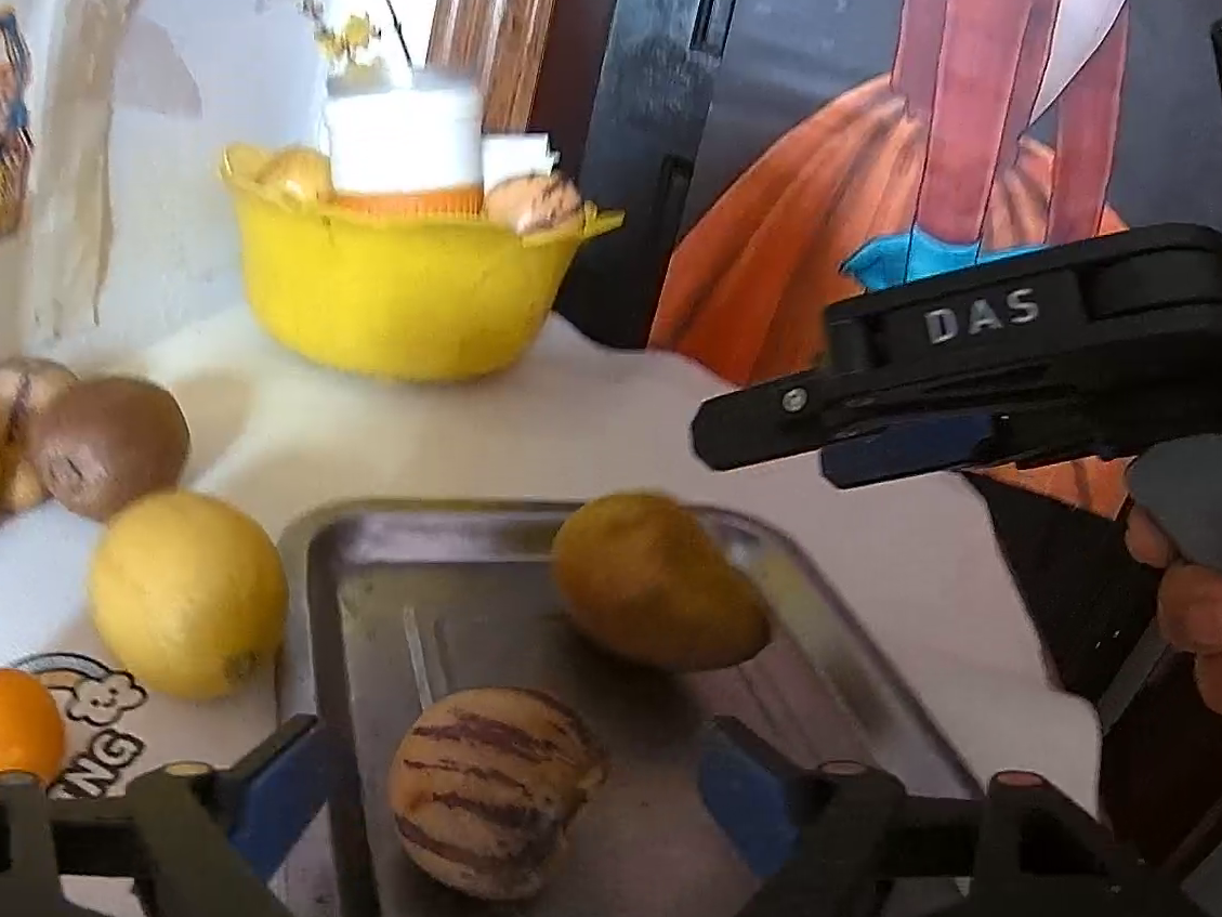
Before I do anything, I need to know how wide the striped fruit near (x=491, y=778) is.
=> 4 centimeters.
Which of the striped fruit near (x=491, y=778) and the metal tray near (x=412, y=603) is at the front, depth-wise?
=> The striped fruit.
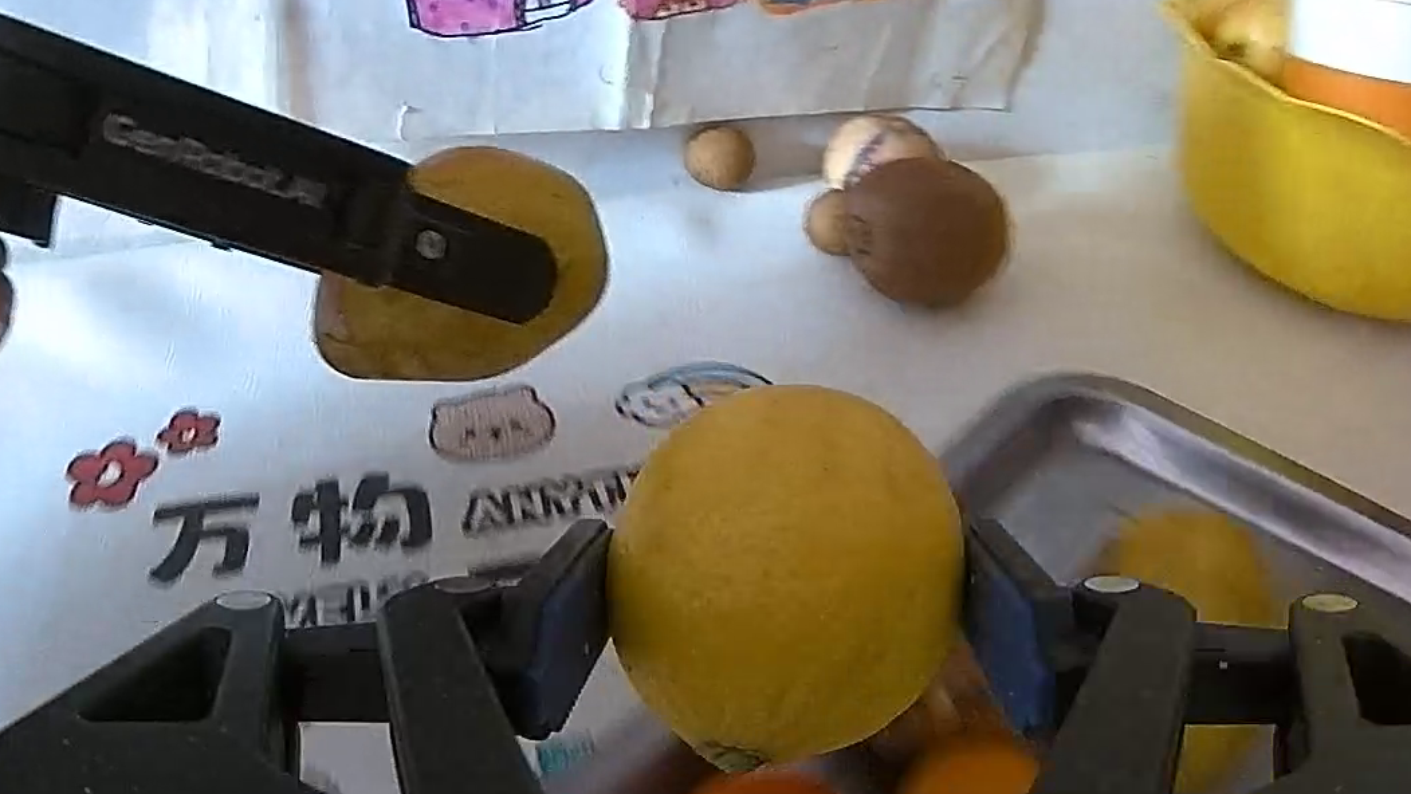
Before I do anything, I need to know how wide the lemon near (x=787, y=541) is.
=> 5 centimeters.
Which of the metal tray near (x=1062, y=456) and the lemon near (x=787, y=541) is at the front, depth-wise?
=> The lemon.
